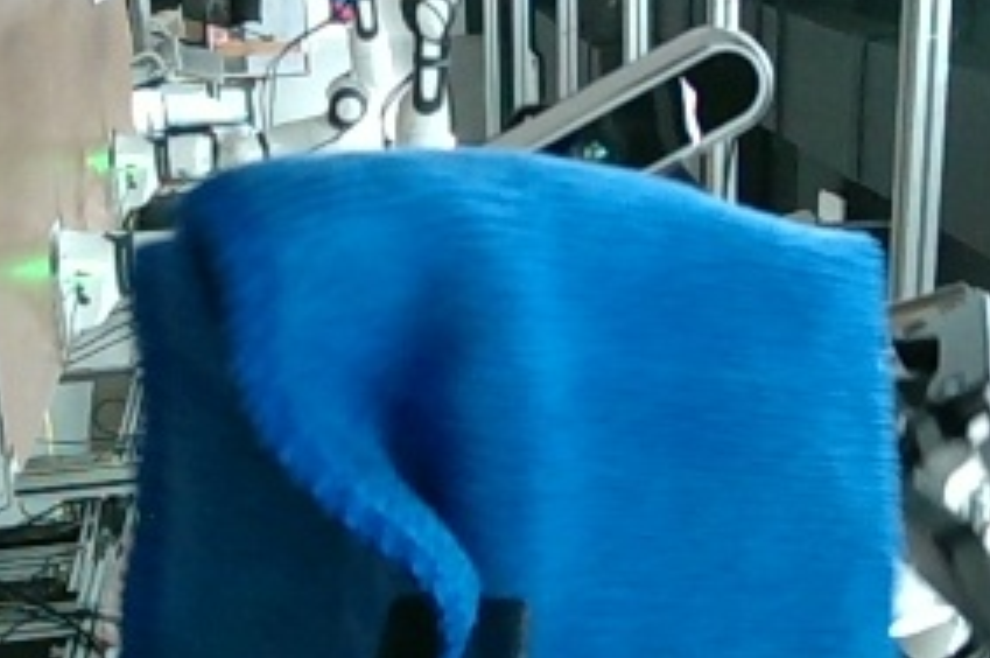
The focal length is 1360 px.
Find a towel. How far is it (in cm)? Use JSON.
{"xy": [463, 376], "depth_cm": 15.7}
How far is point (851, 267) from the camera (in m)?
0.176
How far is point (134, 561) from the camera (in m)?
0.164
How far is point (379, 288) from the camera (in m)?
0.158
